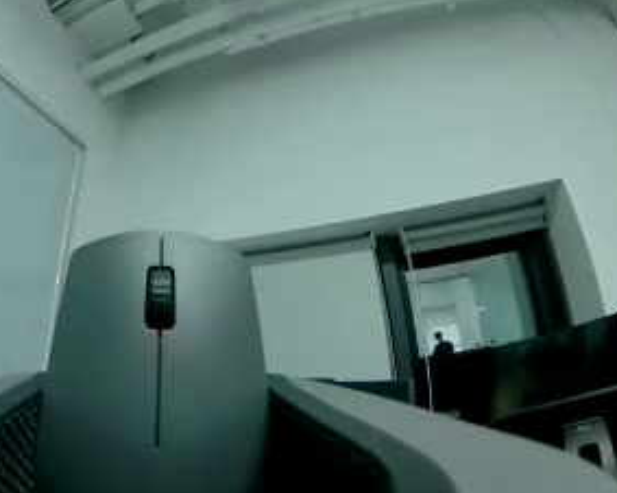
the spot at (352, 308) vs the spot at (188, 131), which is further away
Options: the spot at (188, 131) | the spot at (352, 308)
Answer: the spot at (188, 131)
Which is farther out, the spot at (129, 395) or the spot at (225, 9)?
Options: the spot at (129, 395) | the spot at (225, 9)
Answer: the spot at (225, 9)
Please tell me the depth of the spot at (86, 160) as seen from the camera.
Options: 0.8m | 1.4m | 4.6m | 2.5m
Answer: 1.4m
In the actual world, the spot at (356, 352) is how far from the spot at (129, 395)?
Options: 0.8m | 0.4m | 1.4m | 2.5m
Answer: 1.4m
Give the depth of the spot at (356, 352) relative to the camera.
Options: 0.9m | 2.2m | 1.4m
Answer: 1.4m
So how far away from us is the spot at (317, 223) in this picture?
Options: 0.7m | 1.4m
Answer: 1.4m
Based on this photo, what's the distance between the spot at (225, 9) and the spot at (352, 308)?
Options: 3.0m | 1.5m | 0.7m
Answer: 1.5m
